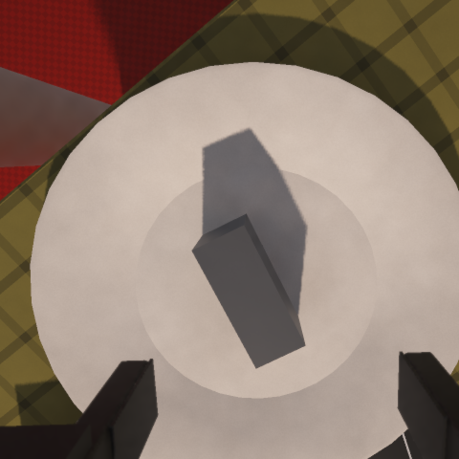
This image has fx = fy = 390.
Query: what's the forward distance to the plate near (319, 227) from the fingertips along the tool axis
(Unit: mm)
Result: approx. 150mm
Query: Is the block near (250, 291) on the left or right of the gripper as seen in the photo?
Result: left
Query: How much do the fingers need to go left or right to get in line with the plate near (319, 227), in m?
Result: 0.029m to the right
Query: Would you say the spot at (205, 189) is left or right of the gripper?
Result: left
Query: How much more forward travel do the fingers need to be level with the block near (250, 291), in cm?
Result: approx. 10.9cm
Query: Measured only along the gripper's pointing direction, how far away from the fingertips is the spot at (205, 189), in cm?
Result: approx. 14.7cm
